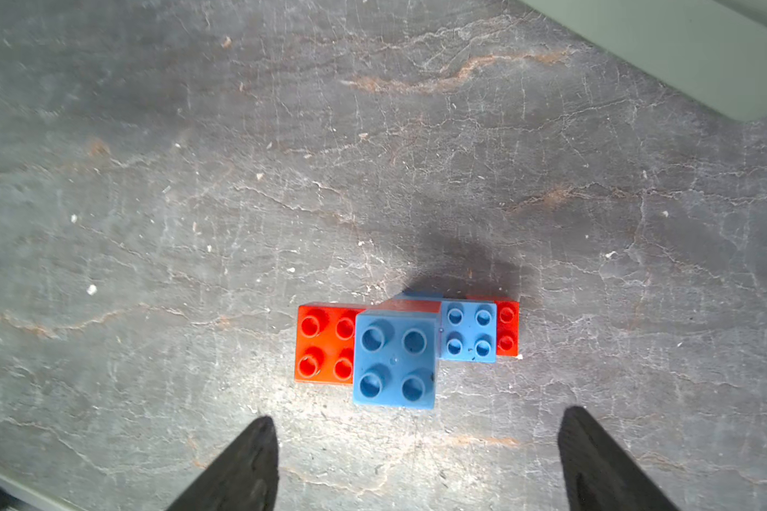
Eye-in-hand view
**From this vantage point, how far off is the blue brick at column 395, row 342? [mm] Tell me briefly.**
The blue brick at column 395, row 342 appears at a camera distance of 142 mm.

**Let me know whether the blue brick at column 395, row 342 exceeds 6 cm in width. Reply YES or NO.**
NO

